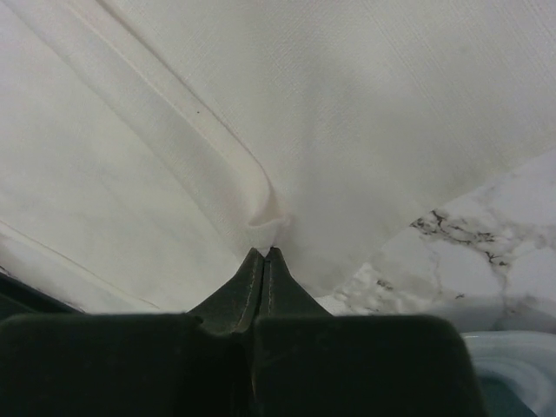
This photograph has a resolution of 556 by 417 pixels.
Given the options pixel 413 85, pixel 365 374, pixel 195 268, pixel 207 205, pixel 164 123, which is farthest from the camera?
pixel 195 268

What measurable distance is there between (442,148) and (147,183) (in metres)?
0.151

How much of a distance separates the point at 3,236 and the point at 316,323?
0.260 meters

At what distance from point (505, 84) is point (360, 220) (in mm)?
87

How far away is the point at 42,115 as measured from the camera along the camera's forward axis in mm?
172

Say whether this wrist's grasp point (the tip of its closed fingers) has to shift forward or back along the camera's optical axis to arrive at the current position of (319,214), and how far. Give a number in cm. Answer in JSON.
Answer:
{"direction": "forward", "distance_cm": 3.1}

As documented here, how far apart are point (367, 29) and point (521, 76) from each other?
0.066 m

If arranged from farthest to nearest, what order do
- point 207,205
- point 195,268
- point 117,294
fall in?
point 117,294
point 195,268
point 207,205

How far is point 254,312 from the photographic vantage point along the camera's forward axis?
0.266ft

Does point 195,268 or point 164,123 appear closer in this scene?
point 164,123

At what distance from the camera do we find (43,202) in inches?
7.89

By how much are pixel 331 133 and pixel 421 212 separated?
6.3 cm

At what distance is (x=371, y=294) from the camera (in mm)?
205

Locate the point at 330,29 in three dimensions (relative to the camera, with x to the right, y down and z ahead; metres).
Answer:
(0.020, -0.073, 0.137)

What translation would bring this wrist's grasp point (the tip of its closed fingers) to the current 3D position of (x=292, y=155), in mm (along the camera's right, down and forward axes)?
(12, -46, 17)

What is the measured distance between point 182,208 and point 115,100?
0.064 meters

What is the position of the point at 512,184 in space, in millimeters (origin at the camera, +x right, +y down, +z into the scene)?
(111, -12, 161)

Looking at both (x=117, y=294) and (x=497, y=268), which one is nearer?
(x=497, y=268)

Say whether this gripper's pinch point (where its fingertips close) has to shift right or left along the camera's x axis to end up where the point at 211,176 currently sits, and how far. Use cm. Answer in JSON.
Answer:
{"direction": "left", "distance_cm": 3.0}

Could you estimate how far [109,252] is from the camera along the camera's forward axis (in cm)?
21.4

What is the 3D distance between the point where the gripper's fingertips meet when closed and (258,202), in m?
0.039

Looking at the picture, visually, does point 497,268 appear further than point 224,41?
Yes

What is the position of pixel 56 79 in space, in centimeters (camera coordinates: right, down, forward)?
(-10.7, -6.3, 16.2)

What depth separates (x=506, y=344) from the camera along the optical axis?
187 millimetres

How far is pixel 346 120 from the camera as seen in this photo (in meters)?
0.155

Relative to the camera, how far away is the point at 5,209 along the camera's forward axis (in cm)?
20.7

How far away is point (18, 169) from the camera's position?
0.626ft
